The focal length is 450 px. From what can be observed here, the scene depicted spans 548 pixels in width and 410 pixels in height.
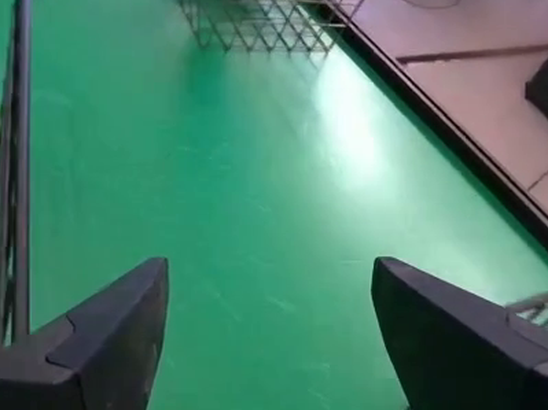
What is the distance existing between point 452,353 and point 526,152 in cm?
253.9

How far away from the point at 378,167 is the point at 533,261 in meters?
0.159

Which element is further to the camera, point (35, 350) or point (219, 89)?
point (219, 89)

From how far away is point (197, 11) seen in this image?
0.492 metres

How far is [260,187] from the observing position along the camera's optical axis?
36.1 cm

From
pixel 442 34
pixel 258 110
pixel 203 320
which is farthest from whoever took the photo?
pixel 442 34

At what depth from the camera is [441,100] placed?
93.12 inches

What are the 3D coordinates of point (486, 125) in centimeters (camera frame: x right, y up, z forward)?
(107.6, 40.4, 234.9)

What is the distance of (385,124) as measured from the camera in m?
0.473

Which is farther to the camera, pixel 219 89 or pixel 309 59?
pixel 309 59

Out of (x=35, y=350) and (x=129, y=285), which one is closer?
(x=35, y=350)

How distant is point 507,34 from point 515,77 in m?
0.571

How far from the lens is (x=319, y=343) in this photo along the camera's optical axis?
0.293 m

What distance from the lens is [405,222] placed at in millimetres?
391

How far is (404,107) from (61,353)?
495 mm

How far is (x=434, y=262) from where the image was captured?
37.3 cm

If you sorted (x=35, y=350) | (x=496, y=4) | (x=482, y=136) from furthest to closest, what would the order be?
1. (x=496, y=4)
2. (x=482, y=136)
3. (x=35, y=350)

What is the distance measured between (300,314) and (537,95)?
2.854m

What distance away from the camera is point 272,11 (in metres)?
0.544

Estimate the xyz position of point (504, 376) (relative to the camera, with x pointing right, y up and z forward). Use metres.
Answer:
(0.033, -0.024, 0.065)

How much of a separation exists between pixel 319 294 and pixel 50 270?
17.8cm

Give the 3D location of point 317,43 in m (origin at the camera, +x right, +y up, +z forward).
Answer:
(0.051, 0.190, 0.531)

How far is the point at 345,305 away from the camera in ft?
1.044
